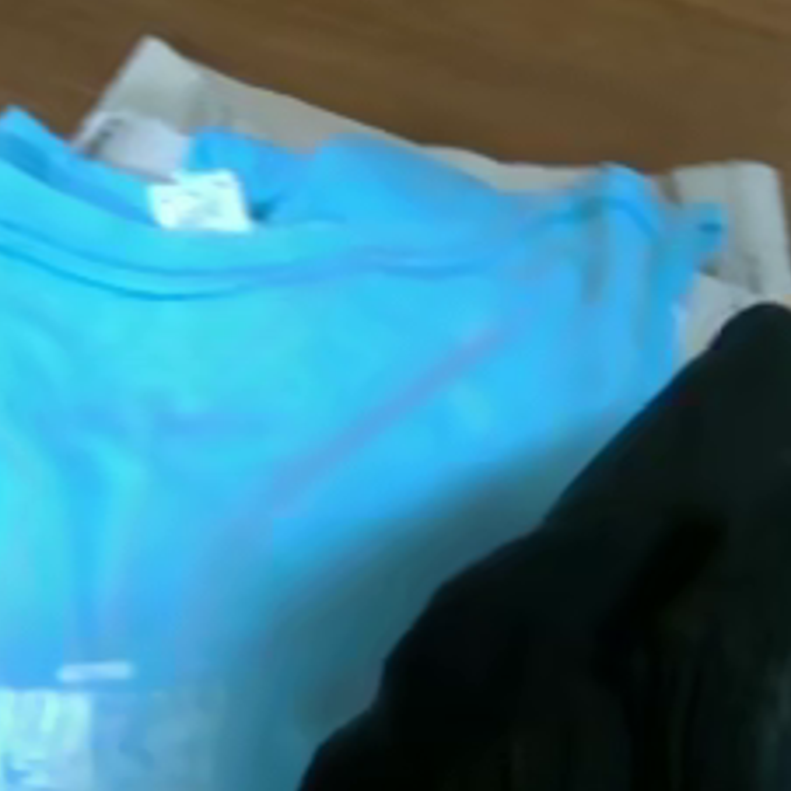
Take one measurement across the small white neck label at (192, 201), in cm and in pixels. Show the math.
Real span ≈ 2.7 cm
Endpoints: (148, 201), (243, 201)
Span in the image = 243 - 148 = 95 px
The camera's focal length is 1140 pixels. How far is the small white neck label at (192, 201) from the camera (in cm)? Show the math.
Depth = focal length · real span / span in the image = 1140 · 2.7 / 95 = 32.4 cm
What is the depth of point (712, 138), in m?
0.410
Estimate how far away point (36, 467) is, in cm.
30.5
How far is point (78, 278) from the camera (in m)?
0.318
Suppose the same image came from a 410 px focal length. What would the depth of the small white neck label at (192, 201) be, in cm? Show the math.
Depth = focal length · real span / span in the image = 410 · 2.7 / 95 = 11.7 cm
